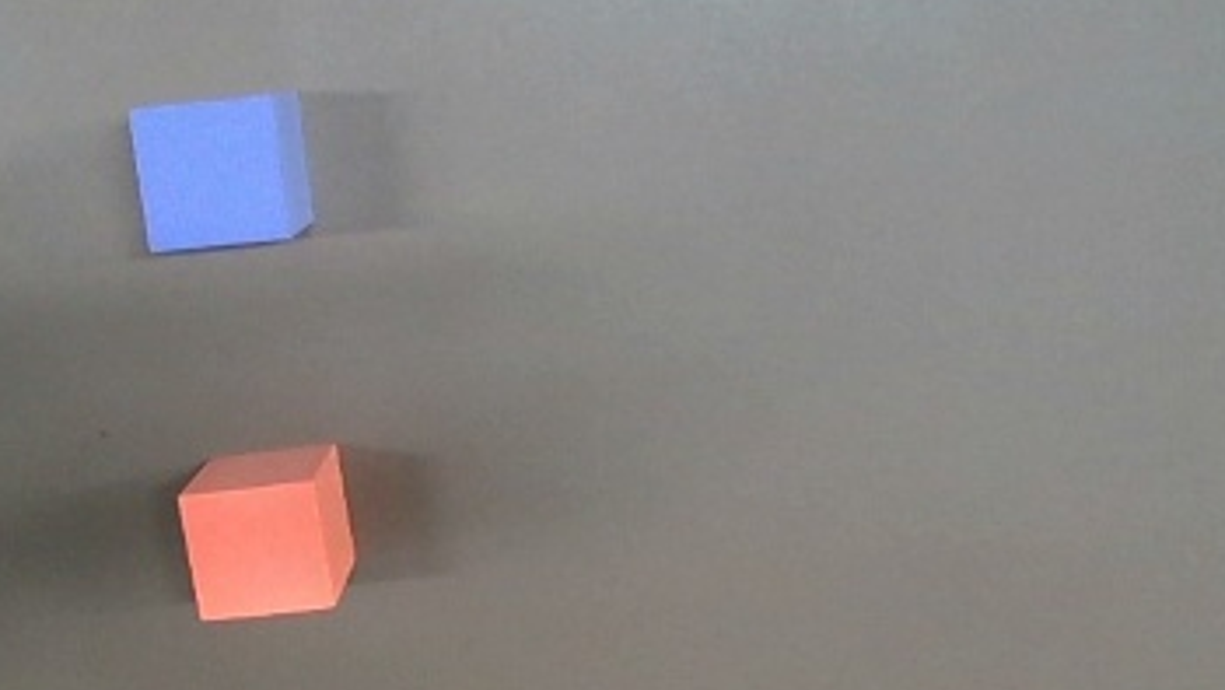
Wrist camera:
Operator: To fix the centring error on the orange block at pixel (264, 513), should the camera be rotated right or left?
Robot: Left
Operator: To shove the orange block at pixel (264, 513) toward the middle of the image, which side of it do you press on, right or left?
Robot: Left
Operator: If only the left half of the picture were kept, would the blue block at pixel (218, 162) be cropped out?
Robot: No
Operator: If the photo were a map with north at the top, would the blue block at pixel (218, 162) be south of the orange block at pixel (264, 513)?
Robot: No
